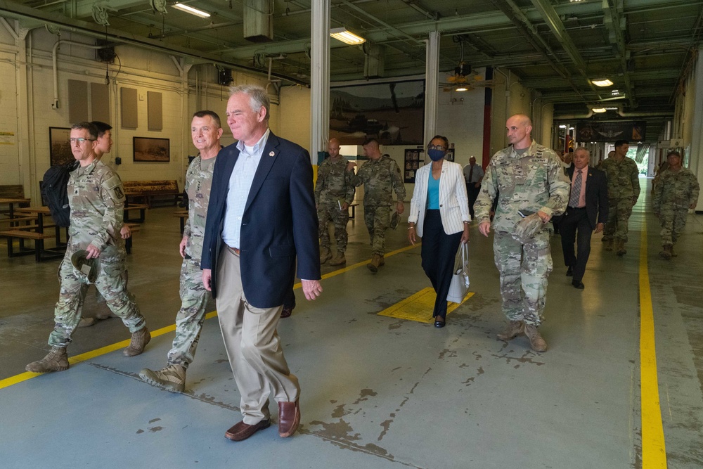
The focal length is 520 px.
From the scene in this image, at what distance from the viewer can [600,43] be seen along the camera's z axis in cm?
1686

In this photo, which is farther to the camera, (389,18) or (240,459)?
(389,18)

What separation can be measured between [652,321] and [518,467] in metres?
3.34

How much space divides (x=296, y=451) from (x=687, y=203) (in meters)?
8.63

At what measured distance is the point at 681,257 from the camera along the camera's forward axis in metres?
8.79

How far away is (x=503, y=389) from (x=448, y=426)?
70 cm

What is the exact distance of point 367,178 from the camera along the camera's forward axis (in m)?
7.87

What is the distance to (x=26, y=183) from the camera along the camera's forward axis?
13.9 m

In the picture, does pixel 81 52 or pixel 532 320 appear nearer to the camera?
pixel 532 320

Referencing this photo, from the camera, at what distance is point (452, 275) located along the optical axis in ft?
15.6

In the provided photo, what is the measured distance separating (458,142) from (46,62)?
13566 millimetres

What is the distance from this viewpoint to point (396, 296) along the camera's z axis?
6008 millimetres

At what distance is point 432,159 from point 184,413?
3100 millimetres

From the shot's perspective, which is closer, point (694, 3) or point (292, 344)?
point (292, 344)

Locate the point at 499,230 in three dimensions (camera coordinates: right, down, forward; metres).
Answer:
(1.22, -0.03, 4.32)

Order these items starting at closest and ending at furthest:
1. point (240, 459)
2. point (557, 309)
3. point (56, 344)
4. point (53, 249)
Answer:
point (240, 459) → point (56, 344) → point (557, 309) → point (53, 249)

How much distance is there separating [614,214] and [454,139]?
36.7 feet

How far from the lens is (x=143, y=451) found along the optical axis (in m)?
2.62

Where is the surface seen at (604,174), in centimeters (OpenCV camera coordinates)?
(324, -77, 672)

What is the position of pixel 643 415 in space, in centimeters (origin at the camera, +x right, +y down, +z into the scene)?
(174, 108, 312)

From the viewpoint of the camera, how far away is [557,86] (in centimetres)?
2314

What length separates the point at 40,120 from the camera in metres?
14.1

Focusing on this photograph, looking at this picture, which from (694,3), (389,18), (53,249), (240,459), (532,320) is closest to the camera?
(240,459)
